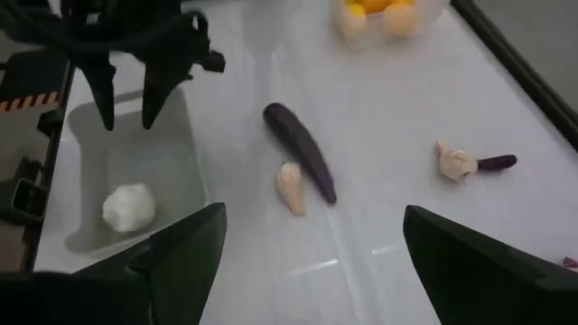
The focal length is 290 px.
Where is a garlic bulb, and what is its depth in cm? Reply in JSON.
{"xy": [290, 177], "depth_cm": 35.9}
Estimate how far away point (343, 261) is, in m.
0.341
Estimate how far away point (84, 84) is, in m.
0.490
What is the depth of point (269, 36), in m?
0.549
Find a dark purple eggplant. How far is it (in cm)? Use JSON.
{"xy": [292, 134], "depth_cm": 39.1}
